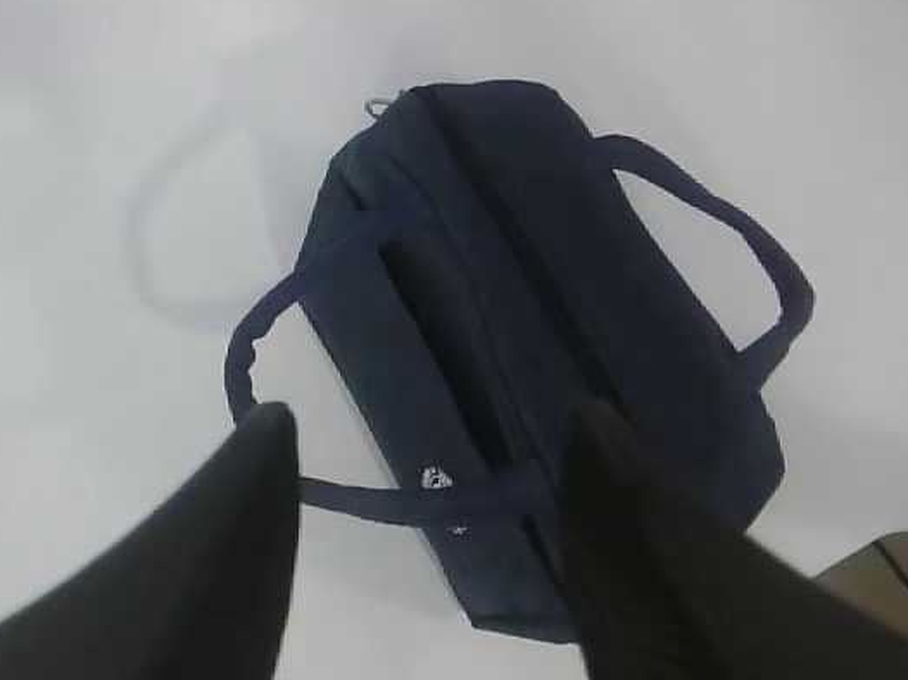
Operator: lateral offset of the bag at <537, 320> from the gripper fingers?
Robot: Right by 4 cm.
Operator: Need depth of the bag at <537, 320> from the camera.
Robot: Approximately 27 cm.
